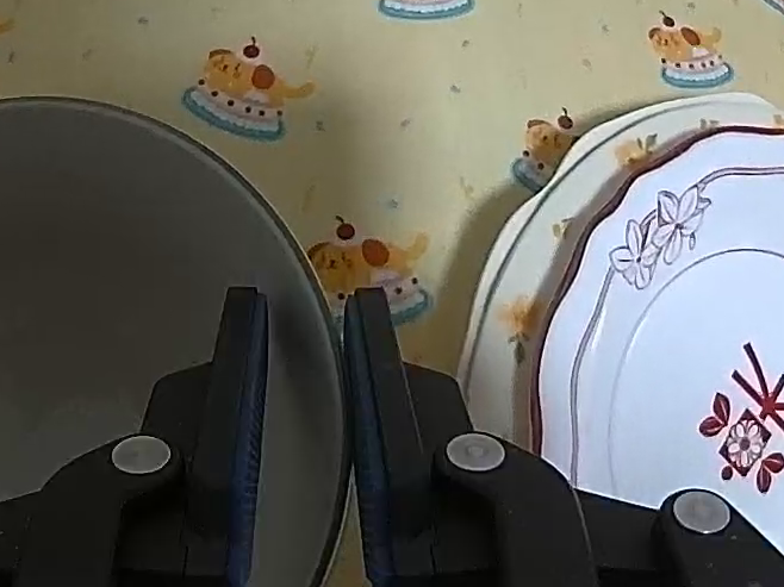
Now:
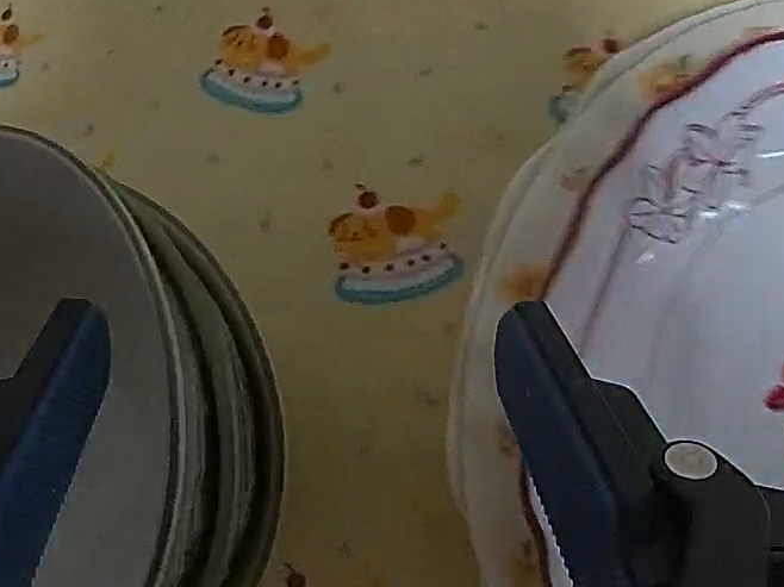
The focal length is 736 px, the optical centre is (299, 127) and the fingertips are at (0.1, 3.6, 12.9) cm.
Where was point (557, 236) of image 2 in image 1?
[549, 274]
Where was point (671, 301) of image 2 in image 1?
[634, 338]
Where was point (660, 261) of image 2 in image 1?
[630, 303]
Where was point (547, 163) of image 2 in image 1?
[537, 213]
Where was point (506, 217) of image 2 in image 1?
[503, 256]
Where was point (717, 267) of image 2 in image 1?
[668, 313]
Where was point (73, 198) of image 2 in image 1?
[182, 182]
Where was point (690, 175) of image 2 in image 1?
[658, 233]
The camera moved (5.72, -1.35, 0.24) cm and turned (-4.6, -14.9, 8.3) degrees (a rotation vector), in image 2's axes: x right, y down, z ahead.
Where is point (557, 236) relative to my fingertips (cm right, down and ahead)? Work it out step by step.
Match in image 1: (549, 274)
Lens distortion: noticeable, but triangulation still works here
Without the rotation = (549, 274) rotated by (4.6, 14.9, -8.3) degrees = (802, 172)
Parallax in x = 802 - 557 = 245 px
Pixels from centre = 802 - 299 = 503 px
Depth = (focal length * move right - pixels from centre * move ahead) / parallax = (736 * 5.72 - 503 * 0.24) / 245 = (4209.92 - 120.72) / 245 = 4089.2 / 245 = 16.7 cm
Right of the camera ~ 6.2 cm
Down from the camera ~ 2.6 cm
From the fingertips = (right, down, depth) - fingertips = (6.2, 2.6, 16.7) - (0.1, 3.6, 12.9) = (6.1, -1.0, 3.8) cm
Between the fingers? no
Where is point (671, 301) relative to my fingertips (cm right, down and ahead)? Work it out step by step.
Match in image 1: (634, 338)
Lens distortion: noticeable, but triangulation still works here
Without the rotation = (634, 338) rotated by (4.6, 14.9, -8.3) degrees = (922, 234)
Parallax in x = 922 - 671 = 251 px
Pixels from centre = 922 - 299 = 623 px
Depth = (focal length * move right - pixels from centre * move ahead) / parallax = (736 * 5.72 - 623 * 0.24) / 251 = (4209.92 - 149.52) / 251 = 4060.4 / 251 = 16.2 cm
Right of the camera ~ 9.2 cm
Down from the camera ~ 4.3 cm
From the fingertips = (right, down, depth) - fingertips = (9.2, 4.3, 16.2) - (0.1, 3.6, 12.9) = (9.1, 0.7, 3.3) cm
Between the fingers? no
